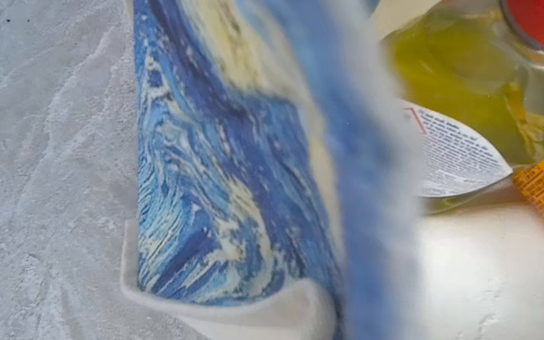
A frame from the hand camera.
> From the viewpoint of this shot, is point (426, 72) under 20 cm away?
yes
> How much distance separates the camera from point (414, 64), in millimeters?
173 mm or so.
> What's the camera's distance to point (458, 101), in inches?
Roughly 6.5 in.
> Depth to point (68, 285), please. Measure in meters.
0.284 m.
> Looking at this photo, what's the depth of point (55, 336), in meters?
The depth is 0.278 m.
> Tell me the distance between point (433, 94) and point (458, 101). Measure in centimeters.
It's about 1.0 cm.
